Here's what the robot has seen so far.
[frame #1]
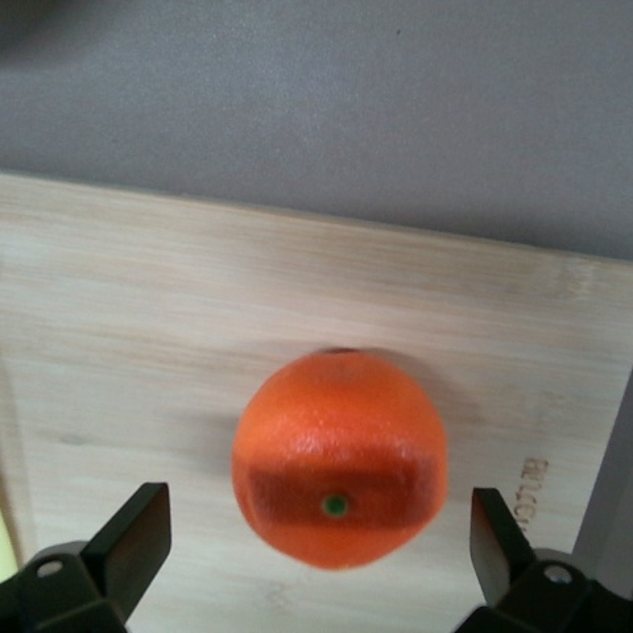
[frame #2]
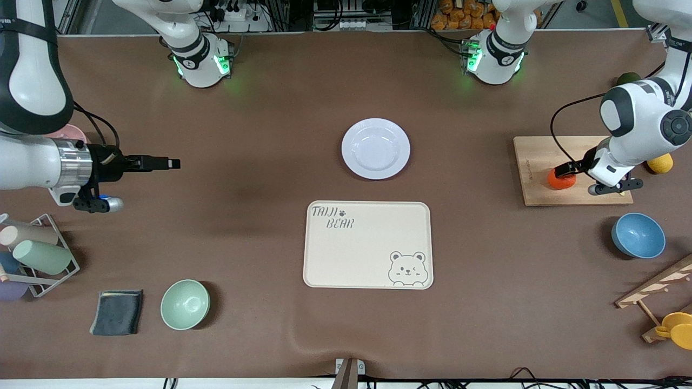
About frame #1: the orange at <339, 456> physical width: 7 centimeters
